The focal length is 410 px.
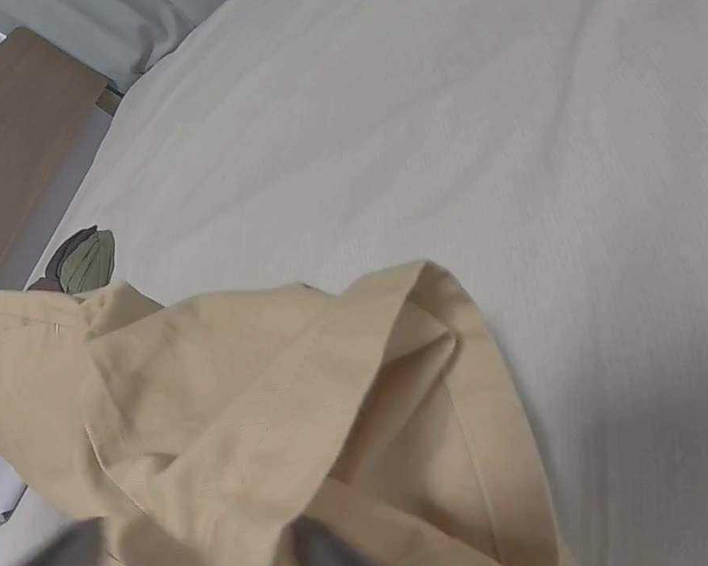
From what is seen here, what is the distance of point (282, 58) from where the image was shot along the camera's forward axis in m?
0.486

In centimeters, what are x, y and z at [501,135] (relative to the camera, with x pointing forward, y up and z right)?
(22.9, 7.8, 8.3)

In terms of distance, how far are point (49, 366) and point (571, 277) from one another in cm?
27.9

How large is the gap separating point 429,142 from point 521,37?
9.9 cm

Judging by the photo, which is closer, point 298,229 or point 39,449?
point 39,449

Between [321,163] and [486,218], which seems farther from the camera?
[321,163]

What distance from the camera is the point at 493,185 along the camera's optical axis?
218 millimetres

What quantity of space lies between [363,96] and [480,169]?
14.9cm

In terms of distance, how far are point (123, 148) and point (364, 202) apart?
2.650 ft

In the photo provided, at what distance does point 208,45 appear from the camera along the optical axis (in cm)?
80.6

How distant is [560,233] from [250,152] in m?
0.312

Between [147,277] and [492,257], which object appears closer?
[492,257]

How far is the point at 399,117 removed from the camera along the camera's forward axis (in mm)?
290

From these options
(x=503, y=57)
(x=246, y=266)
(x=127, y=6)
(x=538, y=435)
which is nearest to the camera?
(x=538, y=435)

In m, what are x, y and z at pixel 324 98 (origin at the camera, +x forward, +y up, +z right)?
(0.368, 0.167, -0.019)

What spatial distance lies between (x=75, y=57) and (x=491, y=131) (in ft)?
4.886

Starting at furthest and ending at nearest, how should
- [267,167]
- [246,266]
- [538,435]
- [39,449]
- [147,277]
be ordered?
[147,277], [267,167], [246,266], [39,449], [538,435]

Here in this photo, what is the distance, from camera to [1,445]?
7.90 inches

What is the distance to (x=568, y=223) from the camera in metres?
0.186

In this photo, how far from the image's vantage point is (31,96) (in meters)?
0.952

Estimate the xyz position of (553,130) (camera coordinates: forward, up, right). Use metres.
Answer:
(0.210, 0.076, 0.105)

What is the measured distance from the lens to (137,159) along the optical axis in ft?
2.251

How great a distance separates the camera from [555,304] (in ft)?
0.569
